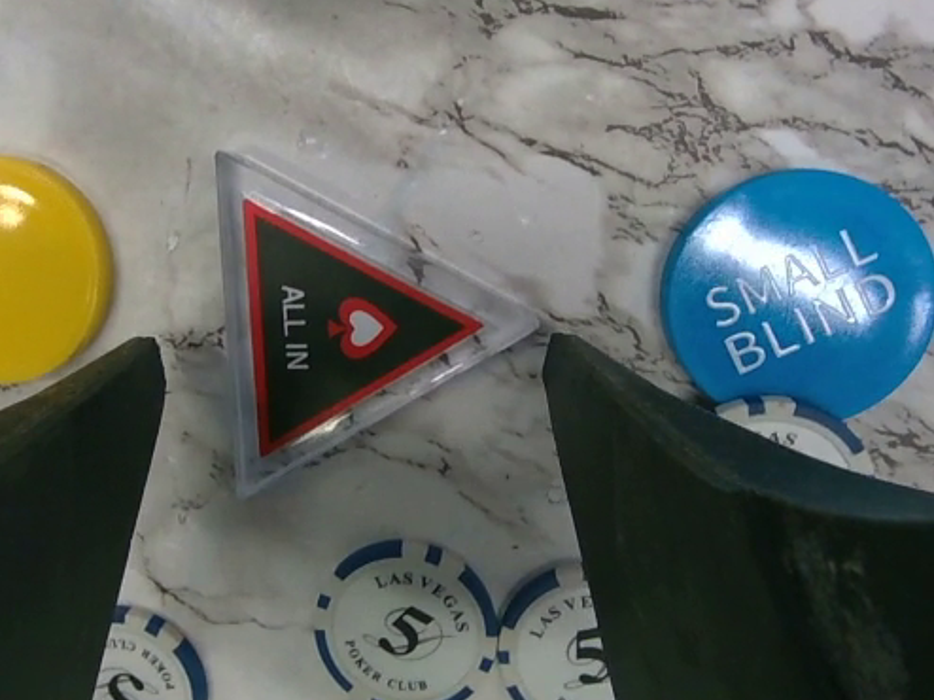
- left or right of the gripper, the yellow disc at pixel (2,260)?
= left
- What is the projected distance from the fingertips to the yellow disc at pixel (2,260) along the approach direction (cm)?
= 2.2
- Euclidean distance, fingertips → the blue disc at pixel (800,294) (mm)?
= 87
